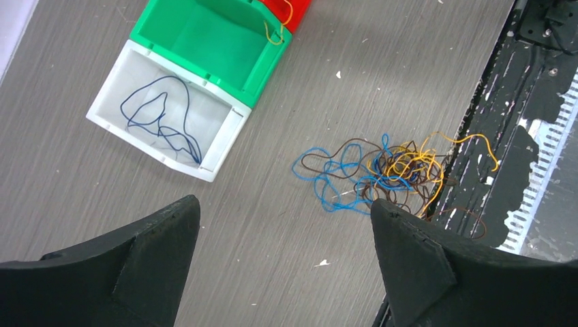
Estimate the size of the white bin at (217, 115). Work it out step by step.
Actual size ~ 18.5 cm
Edges: (106, 79), (230, 147)
Size in the image = sqrt((230 - 106)**2 + (147 - 79)**2) = 141 px
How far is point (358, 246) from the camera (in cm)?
43.0
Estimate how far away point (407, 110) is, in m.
0.432
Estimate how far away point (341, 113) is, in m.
0.440
